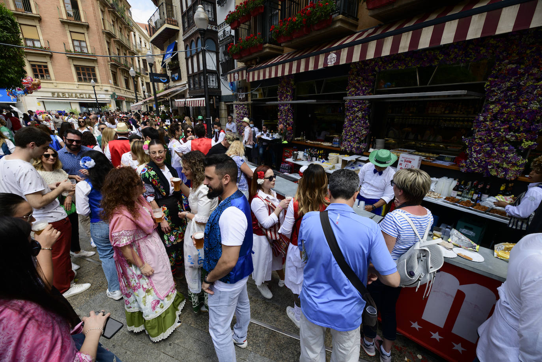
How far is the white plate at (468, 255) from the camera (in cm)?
210.4
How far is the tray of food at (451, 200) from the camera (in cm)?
437.5
